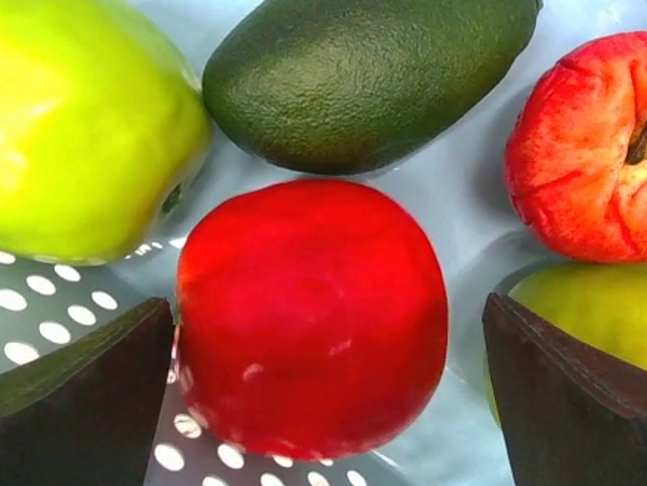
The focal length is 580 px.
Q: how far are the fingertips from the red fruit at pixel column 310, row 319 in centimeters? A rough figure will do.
around 2 centimetres
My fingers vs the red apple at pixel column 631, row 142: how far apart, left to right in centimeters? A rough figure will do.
8 centimetres right
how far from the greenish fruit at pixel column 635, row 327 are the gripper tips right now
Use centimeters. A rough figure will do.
around 8 centimetres
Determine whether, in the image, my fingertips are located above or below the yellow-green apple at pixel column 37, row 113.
below
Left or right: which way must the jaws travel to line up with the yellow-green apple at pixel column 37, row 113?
left
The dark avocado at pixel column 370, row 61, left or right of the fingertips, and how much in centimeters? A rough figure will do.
1 centimetre right
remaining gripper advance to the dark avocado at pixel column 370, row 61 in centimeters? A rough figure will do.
around 5 centimetres
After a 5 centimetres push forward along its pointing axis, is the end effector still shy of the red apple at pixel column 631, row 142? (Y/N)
N
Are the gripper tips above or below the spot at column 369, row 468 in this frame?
above
